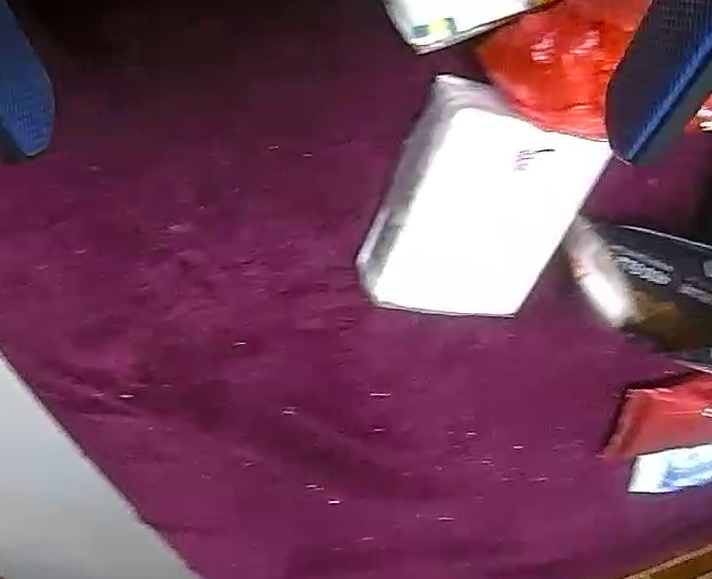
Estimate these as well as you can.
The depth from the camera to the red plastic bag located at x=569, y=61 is 14.8 centimeters.
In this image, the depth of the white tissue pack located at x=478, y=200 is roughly 19.2 centimeters.
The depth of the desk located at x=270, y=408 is 28.8 centimeters.
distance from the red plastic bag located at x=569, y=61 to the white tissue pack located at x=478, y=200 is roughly 5.5 centimeters
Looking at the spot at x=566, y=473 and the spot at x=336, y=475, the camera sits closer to the spot at x=336, y=475.
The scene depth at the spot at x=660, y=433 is 36.1 centimeters.
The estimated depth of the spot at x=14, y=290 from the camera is 20.5 centimeters.
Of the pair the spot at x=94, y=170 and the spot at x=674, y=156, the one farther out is the spot at x=674, y=156.
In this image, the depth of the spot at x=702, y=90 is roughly 8.3 centimeters.
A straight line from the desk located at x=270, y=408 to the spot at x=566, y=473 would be 23.2 centimeters long.
